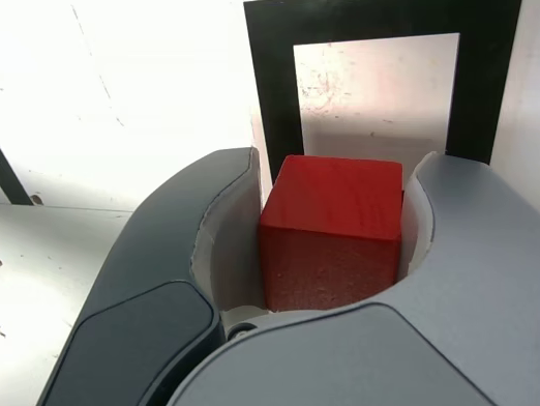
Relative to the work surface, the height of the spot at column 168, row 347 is 13 cm.
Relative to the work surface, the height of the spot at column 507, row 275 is 11 cm.
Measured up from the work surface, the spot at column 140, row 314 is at 13 cm.
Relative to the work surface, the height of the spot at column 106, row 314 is 13 cm.
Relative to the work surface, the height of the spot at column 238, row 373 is 14 cm.
